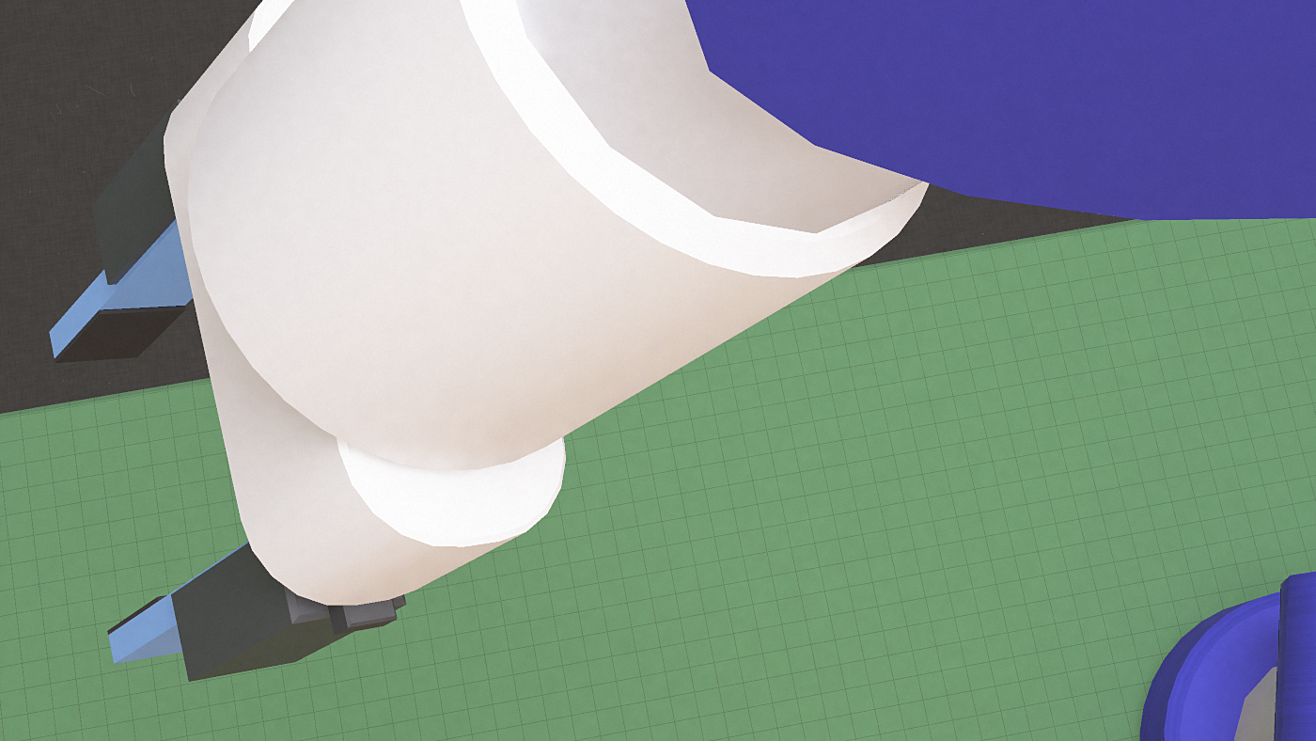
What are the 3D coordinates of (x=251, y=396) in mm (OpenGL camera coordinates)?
(-60, -4, -271)

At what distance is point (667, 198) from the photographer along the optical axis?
0.191m

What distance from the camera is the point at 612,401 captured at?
9.43 inches

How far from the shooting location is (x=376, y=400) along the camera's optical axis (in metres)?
0.235

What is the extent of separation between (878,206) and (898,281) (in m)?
0.461

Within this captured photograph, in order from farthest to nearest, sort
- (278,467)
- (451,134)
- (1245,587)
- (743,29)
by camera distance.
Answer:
(1245,587) → (278,467) → (451,134) → (743,29)

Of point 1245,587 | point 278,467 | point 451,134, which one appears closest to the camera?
point 451,134

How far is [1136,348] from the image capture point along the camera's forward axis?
66.3 centimetres

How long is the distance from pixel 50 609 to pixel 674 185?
0.492 meters

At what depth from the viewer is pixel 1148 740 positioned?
24.29 inches

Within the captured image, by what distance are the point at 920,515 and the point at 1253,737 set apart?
0.133 m

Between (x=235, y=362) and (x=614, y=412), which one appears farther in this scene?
(x=614, y=412)

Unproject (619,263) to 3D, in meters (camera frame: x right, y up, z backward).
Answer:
(-0.004, 0.012, -0.197)

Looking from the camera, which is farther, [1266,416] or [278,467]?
[1266,416]

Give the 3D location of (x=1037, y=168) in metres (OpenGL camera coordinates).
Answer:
(0.036, 0.019, -0.173)

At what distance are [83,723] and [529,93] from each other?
489mm

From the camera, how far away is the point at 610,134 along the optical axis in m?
0.188

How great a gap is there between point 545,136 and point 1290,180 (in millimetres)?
72

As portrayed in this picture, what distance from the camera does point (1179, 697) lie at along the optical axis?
60.1 cm

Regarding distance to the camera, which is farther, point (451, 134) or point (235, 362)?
point (235, 362)

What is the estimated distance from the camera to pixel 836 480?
2.123 ft

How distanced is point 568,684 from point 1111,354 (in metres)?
0.228

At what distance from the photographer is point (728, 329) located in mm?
218
